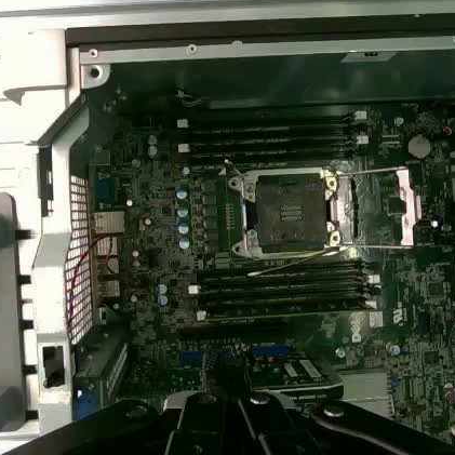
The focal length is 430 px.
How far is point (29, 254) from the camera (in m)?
0.378
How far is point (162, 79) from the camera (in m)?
0.263
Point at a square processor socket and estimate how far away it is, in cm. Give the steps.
Position in the image: (291, 200)
Opposite edges: (290, 174), (290, 250)
Size in the image = 250 - 174 = 76 px
Real size ≈ 6.4 cm
Depth = focal length · real size / size in the image = 430 · 6.4 / 76 = 36.2 cm
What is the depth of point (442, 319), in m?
0.365
